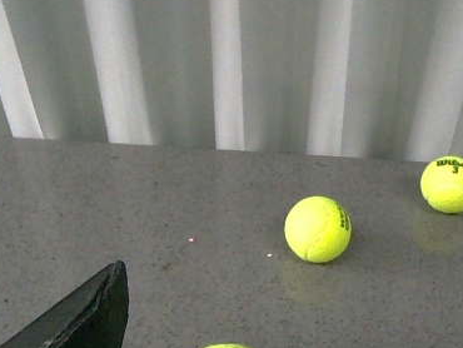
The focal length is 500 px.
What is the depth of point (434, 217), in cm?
60.0
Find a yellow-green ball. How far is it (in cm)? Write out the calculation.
Position in the image: (451, 178)
Edge pixels: (451, 155), (451, 213)
Apparent span = 213 - 155 = 58 px
Real span: about 6.8 cm
Depth = focal length * real span / apparent span = 500 * 6.8 / 58 = 58.6 cm
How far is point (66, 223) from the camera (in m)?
0.544
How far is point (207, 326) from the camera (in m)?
0.432
